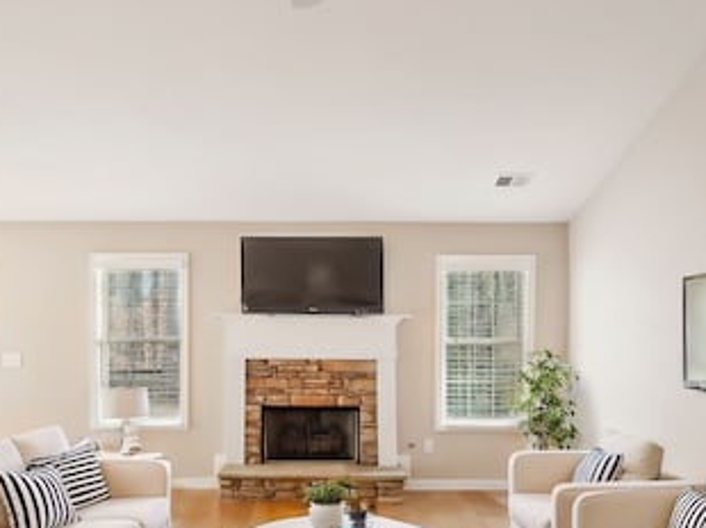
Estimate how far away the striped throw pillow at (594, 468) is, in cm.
424.2
